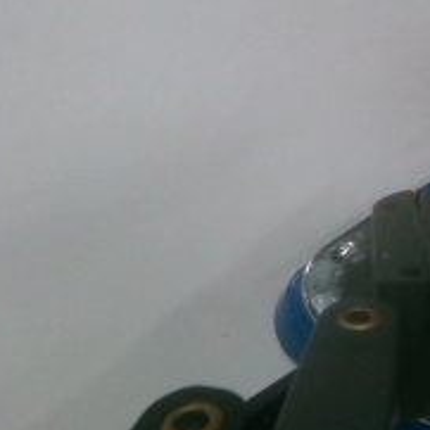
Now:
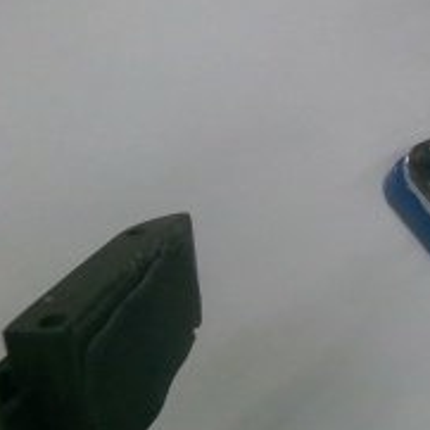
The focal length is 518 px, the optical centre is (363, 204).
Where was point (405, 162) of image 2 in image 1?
[303, 279]
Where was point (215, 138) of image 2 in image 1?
out of view
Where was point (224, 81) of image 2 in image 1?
[6, 172]
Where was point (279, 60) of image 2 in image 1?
[102, 127]
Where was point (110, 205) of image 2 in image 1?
out of view
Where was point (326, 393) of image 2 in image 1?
out of view
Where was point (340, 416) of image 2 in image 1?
out of view
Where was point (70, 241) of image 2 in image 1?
out of view
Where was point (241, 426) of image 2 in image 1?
out of view
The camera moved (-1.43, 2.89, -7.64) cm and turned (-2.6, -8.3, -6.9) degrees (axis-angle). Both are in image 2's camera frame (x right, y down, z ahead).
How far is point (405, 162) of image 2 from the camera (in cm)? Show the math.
Match in image 1: (303, 279)
Lens distortion: small
Corrected for the turn = (303, 279) rotated by (2.6, 8.3, 6.9) degrees = (371, 252)
Shift in y = 252 - 162 = 90 px
Pixels from centre = 252 - 204 = 48 px
Depth = (focal length * move down - pixels from centre * move ahead) / shift = (518 * 2.89 - 48 * (-7.64)) / 90 = (1497.02 - (-366.72)) / 90 = 1863.74 / 90 = 20.7 cm
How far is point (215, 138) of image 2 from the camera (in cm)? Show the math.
Match in image 1: out of view, so can't triangulate
Estimated depth ~ 21.3 cm
